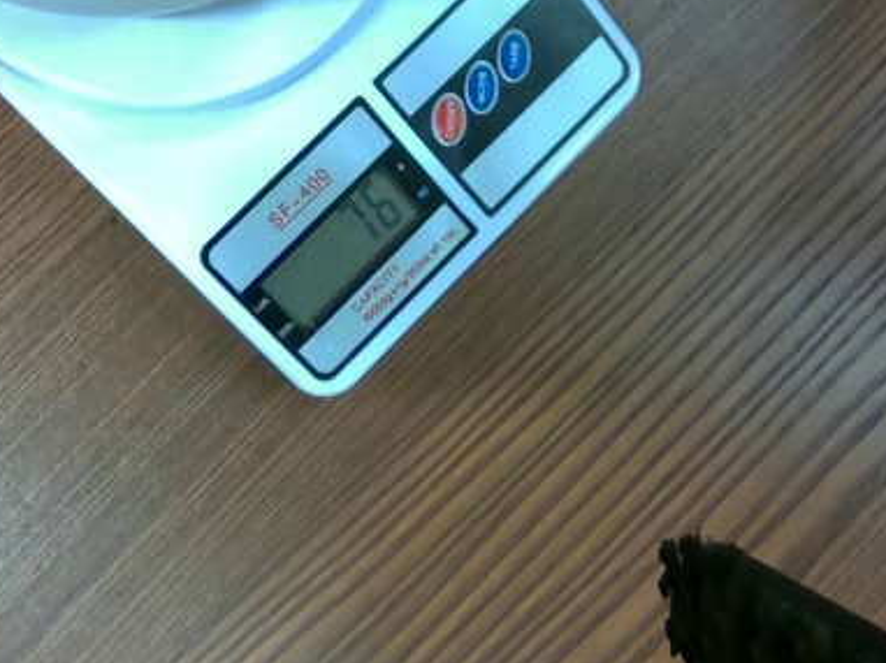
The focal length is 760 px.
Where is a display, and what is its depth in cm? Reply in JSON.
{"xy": [374, 214], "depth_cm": 22.8}
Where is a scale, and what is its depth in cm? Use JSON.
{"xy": [323, 128], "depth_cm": 22.1}
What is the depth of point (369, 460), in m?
0.250
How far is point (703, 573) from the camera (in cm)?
9.4
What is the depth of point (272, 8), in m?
0.206
